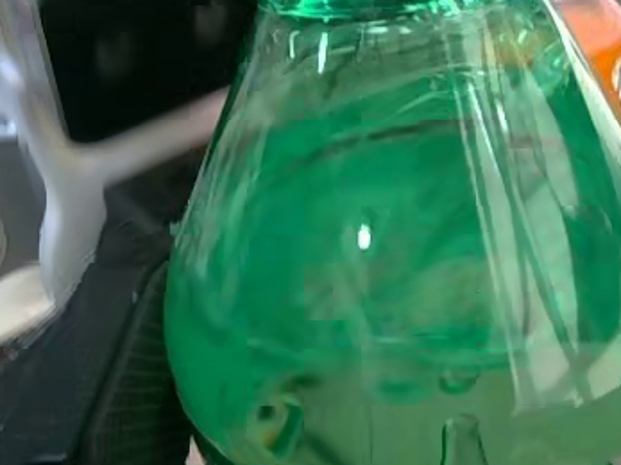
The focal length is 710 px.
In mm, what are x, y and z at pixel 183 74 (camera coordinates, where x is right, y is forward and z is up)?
(-22, 122, 27)

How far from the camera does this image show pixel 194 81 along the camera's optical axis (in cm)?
12.5

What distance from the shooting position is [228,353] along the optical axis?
0.067 meters

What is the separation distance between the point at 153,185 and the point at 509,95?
0.274ft

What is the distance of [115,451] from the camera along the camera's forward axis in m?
0.065

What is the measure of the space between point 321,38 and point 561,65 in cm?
2.3

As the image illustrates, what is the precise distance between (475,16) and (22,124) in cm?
9.0

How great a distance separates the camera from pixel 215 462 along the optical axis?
0.232ft

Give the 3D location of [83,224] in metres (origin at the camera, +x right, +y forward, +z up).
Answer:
(-0.042, 0.133, 0.002)

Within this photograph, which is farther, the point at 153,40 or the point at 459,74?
the point at 153,40

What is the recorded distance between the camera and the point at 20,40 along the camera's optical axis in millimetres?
109

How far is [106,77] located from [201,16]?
0.018m

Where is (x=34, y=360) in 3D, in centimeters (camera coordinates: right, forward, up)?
(-2.5, 6.7, -1.2)

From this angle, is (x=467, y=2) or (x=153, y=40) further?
(x=153, y=40)

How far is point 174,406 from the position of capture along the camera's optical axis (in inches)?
3.06

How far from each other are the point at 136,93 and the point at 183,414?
6.1cm

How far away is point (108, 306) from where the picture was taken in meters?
0.073

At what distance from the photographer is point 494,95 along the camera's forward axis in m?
0.063

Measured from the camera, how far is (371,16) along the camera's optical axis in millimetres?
63
